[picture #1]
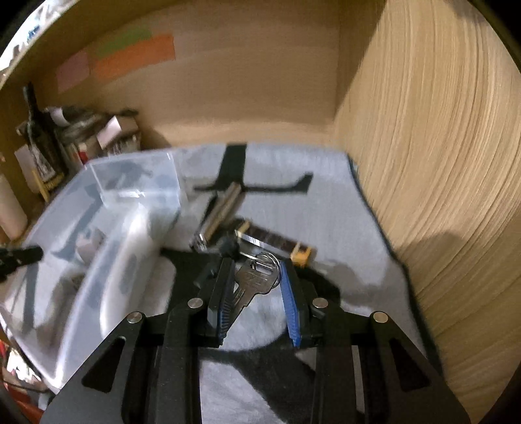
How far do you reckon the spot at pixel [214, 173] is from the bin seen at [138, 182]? ~12.1 cm
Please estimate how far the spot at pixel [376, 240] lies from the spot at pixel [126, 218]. ~32.2 cm
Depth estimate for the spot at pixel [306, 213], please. ~23.9 cm
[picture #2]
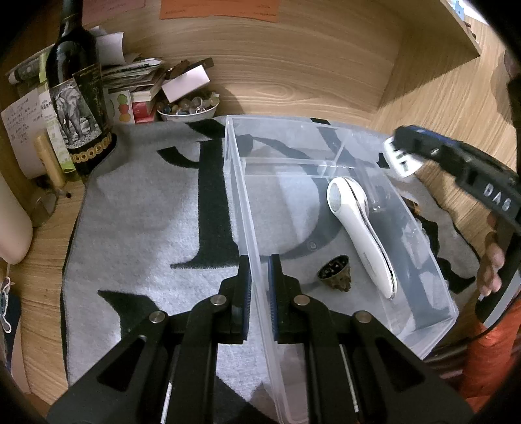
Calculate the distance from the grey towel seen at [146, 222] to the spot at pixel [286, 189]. ~16.7 cm
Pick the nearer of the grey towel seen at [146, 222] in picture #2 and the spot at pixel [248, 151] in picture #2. the grey towel seen at [146, 222] in picture #2
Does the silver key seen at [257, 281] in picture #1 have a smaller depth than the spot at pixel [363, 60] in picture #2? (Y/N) Y
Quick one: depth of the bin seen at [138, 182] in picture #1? ~24.6 cm
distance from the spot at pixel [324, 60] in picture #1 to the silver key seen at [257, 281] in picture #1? ~39.4 cm
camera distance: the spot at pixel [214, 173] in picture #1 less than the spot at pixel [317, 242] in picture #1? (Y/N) N
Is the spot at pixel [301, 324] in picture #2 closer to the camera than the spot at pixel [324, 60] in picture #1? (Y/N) Y
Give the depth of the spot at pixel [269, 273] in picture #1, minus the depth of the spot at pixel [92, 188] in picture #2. -6.1 cm
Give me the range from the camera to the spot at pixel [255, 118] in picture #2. ~20.1 cm
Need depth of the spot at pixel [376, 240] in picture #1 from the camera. ~19.6 cm
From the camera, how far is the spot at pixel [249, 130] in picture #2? ~21.1 cm
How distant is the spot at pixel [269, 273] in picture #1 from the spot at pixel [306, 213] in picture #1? ~13.6 cm
